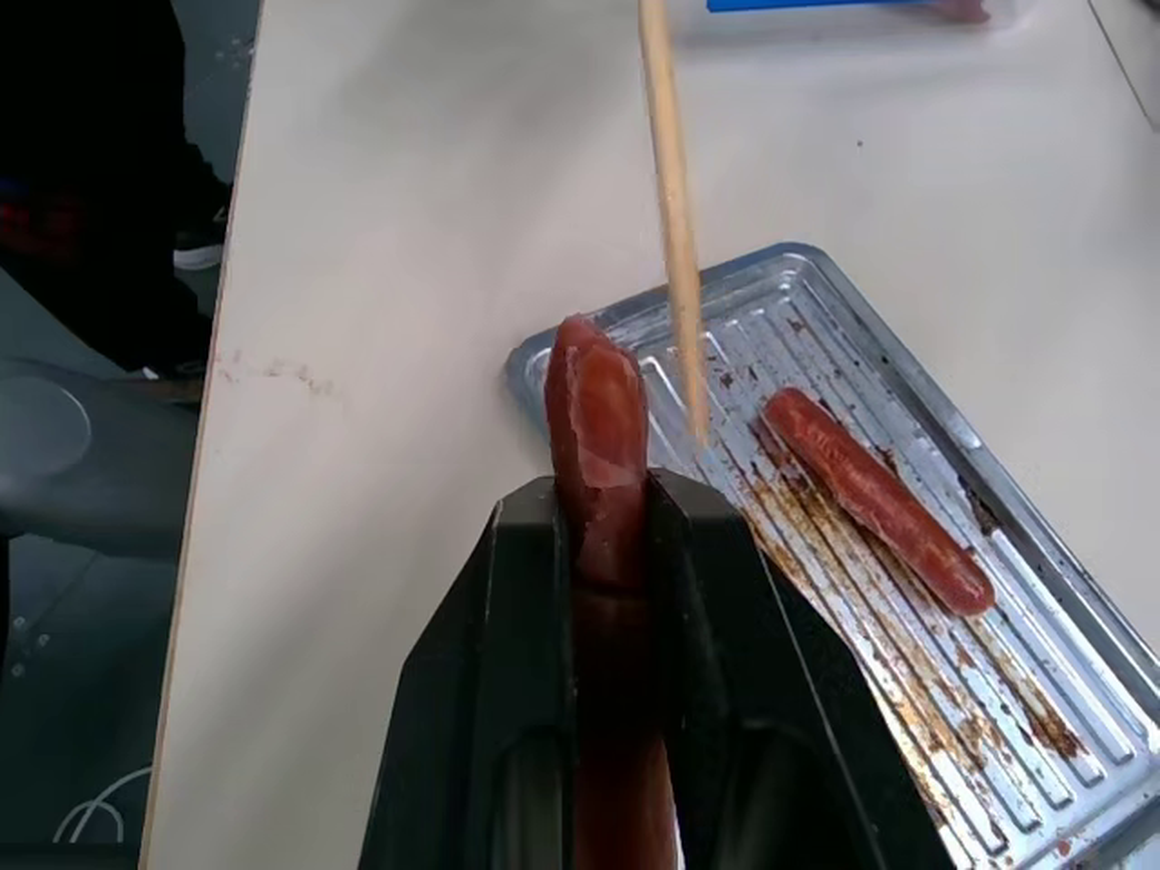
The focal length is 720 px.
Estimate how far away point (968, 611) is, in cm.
21.8
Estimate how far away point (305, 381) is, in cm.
24.5
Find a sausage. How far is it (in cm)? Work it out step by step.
Position in the image: (860, 481)
Endpoints: (771, 399), (989, 606)
Size in pixels = √((989 - 771)² + (606 - 399)²) = 301 px
Physical size ≈ 9.1 cm
Depth = focal length · physical size / size in pixels = 720 · 9.1 / 301 = 21.8 cm
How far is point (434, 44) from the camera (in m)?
0.319
